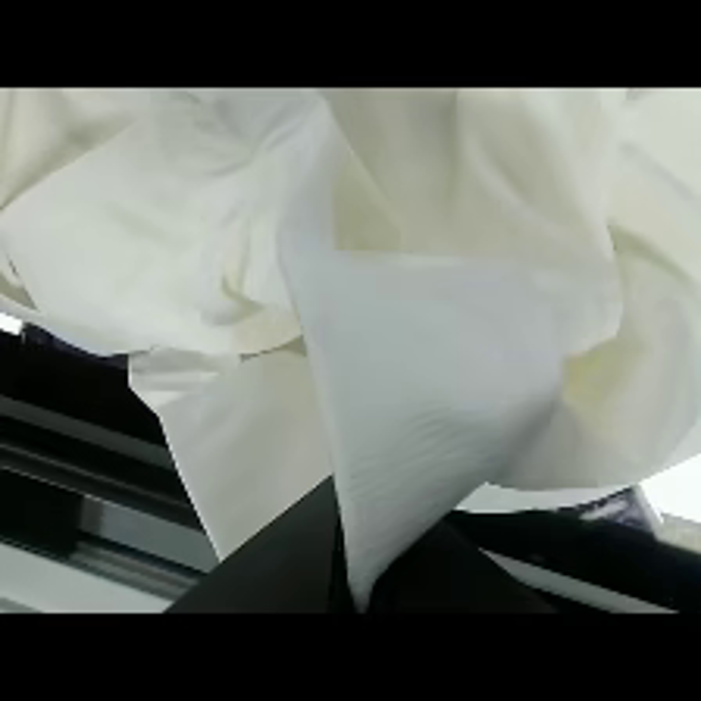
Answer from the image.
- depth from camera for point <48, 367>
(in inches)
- About 15.9 in from the camera.
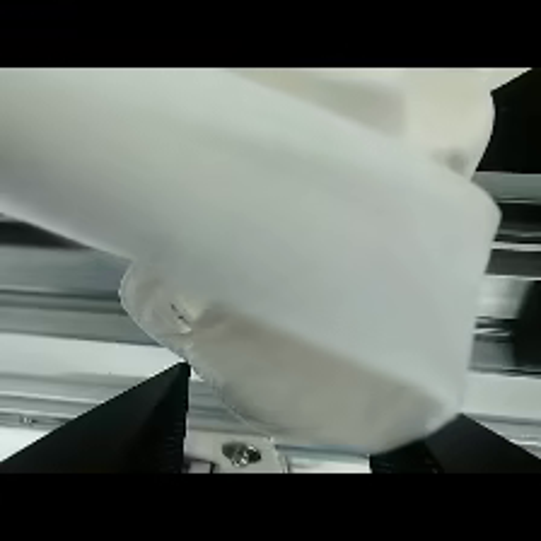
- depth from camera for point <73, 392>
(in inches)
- About 11.5 in from the camera.
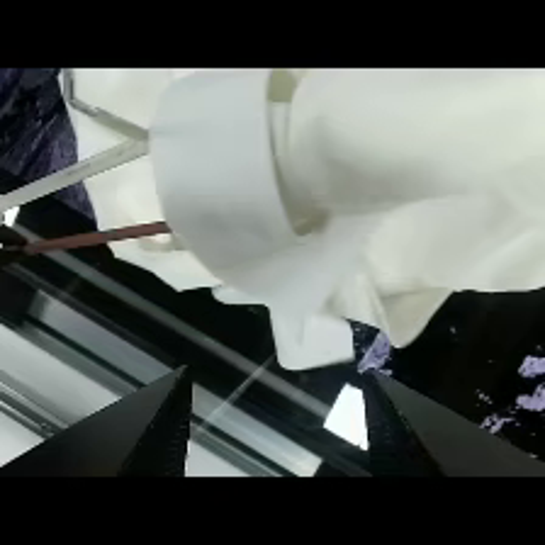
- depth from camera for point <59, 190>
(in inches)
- About 19.7 in from the camera.
